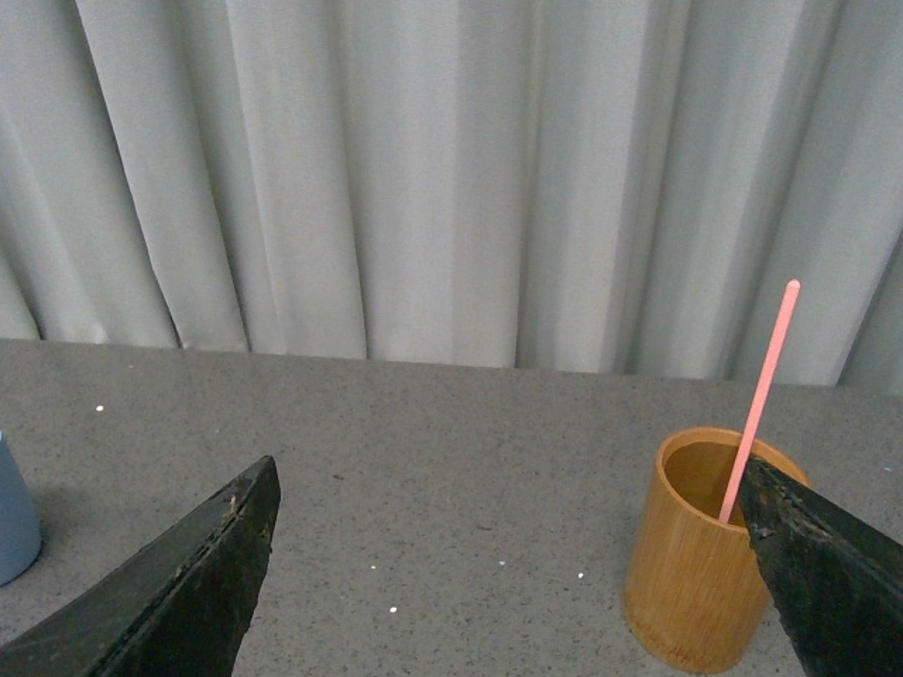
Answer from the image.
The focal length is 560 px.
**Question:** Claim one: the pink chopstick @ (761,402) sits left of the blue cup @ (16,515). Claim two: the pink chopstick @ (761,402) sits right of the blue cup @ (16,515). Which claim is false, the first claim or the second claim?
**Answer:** The first claim

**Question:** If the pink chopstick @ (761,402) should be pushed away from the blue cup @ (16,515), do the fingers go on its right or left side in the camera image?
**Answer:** Left

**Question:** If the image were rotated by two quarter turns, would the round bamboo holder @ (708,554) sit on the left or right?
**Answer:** Left

